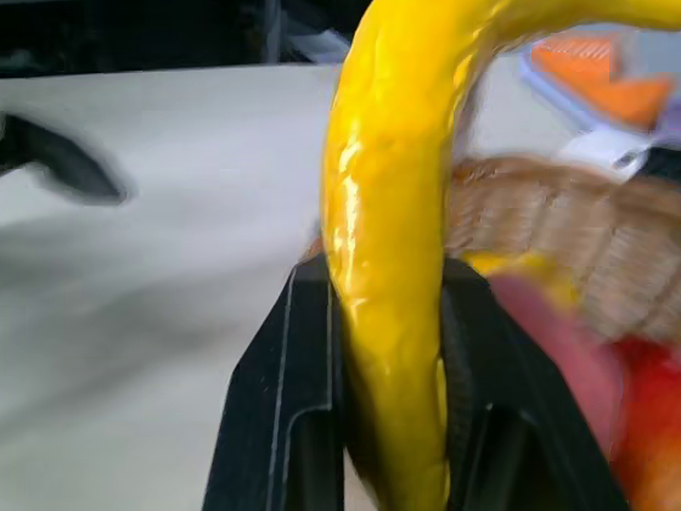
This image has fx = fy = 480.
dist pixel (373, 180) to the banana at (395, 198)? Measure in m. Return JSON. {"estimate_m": 0.004}
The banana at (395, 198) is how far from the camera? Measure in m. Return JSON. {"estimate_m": 0.071}
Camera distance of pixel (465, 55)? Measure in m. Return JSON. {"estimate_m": 0.077}
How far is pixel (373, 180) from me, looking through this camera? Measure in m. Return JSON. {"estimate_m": 0.071}
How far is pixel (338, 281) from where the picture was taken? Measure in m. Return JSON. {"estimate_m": 0.071}
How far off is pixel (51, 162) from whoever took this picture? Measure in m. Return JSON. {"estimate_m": 0.184}
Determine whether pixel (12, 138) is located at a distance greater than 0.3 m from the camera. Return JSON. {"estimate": false}
